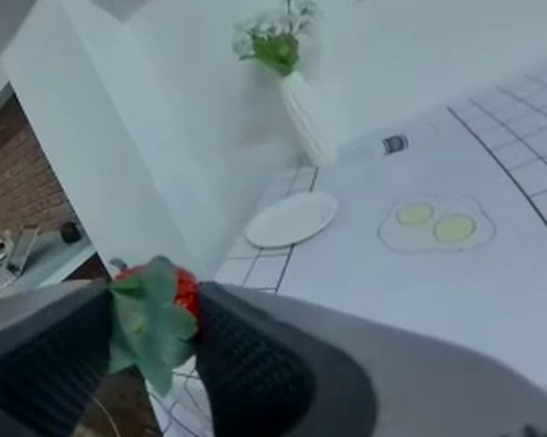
Give the depth of pixel (203, 78) relative to the camera. Roughly is fine. -> 72 cm
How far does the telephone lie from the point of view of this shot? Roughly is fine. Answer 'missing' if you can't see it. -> missing
